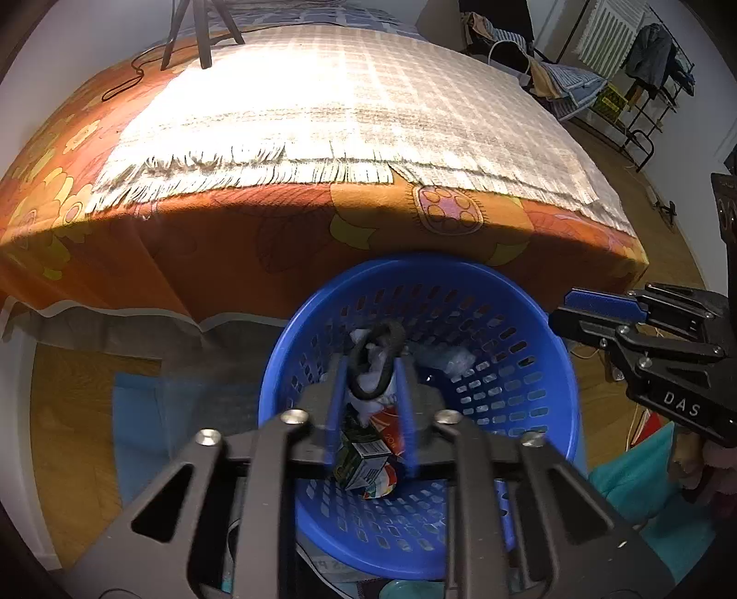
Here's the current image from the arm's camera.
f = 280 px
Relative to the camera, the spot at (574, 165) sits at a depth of 278 millimeters.
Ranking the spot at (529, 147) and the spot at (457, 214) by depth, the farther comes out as the spot at (529, 147).
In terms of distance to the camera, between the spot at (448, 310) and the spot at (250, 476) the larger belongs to the spot at (448, 310).
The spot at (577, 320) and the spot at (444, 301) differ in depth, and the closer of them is the spot at (577, 320).
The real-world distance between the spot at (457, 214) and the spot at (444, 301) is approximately 102 millimeters.
